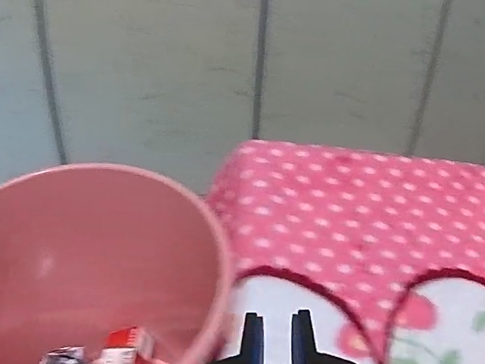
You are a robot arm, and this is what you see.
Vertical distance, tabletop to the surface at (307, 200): 0.0 centimetres
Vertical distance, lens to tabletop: 19.7 centimetres
